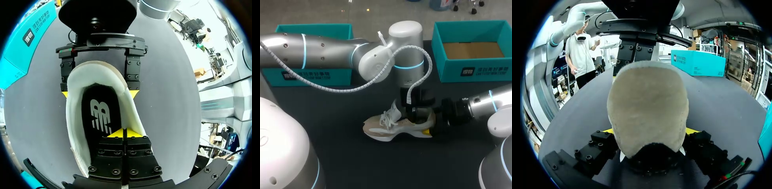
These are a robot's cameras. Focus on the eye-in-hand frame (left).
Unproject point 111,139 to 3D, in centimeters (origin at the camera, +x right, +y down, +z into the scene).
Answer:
(-1.5, 4.7, 8.2)

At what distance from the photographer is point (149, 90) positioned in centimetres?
19.7

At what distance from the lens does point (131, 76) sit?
114mm

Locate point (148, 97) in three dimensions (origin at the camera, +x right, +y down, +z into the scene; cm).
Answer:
(5.5, 0.3, 19.4)

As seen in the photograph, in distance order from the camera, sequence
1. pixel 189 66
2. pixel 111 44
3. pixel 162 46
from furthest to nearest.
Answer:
pixel 189 66, pixel 162 46, pixel 111 44

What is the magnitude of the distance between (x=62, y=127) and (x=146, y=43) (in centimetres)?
32.5

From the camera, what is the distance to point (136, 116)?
94 millimetres

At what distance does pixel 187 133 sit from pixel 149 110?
201 mm

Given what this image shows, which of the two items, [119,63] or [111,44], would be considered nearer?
[111,44]

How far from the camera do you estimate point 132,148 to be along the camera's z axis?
6.9 cm

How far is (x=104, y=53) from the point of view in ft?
0.60

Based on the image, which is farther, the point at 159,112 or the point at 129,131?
the point at 159,112

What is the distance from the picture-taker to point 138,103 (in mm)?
185

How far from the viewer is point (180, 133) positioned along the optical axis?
210mm

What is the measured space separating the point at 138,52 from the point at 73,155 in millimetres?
237

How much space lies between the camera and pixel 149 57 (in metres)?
0.22

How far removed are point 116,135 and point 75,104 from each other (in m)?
0.06

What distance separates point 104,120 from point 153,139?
139 millimetres

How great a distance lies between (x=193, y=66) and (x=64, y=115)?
2733mm

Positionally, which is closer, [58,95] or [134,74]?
[134,74]

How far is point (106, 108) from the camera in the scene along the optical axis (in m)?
0.12

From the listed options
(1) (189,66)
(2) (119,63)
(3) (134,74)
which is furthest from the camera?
(1) (189,66)

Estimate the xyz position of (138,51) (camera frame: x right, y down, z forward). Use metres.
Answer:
(0.017, -0.060, 0.099)
